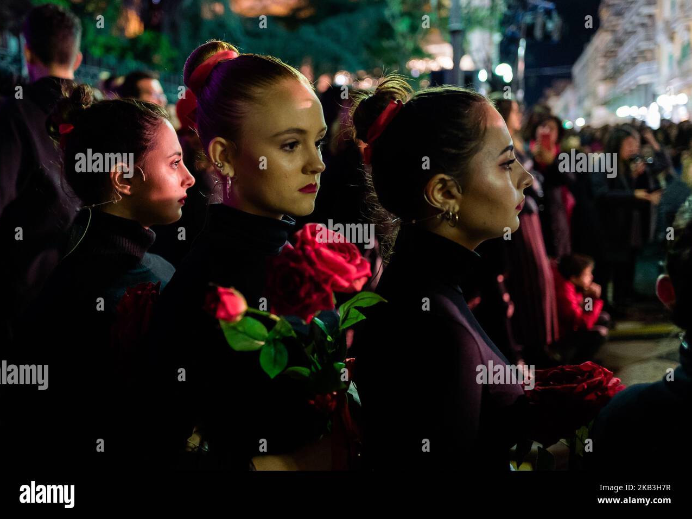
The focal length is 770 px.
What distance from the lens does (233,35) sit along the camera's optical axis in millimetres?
17279

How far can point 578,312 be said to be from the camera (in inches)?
217

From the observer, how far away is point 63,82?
3.48m

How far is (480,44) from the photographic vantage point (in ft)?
141

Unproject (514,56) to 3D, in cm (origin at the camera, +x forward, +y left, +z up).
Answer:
(1448, -316, 381)

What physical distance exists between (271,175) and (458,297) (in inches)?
20.6

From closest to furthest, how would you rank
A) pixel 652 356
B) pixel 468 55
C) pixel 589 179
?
1. pixel 652 356
2. pixel 589 179
3. pixel 468 55

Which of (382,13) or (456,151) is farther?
(382,13)

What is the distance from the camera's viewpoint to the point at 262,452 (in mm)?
1708

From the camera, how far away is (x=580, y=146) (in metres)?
9.50

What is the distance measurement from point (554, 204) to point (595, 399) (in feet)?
14.9

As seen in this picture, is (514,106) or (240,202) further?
(514,106)

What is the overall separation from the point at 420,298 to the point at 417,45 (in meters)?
23.8

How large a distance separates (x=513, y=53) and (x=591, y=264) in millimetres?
9595

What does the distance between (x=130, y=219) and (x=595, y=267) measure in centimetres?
584

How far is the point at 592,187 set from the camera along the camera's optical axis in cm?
768

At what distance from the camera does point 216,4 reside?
828 inches

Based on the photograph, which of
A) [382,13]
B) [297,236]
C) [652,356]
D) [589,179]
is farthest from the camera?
[382,13]

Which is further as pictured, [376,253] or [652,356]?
[652,356]

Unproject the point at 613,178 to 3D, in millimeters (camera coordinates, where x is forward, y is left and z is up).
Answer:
(7819, -2706, 817)

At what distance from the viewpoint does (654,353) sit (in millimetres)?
5553

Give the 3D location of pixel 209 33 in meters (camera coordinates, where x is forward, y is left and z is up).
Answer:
(20.96, 3.72, 6.13)

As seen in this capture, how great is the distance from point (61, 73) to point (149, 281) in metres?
1.94
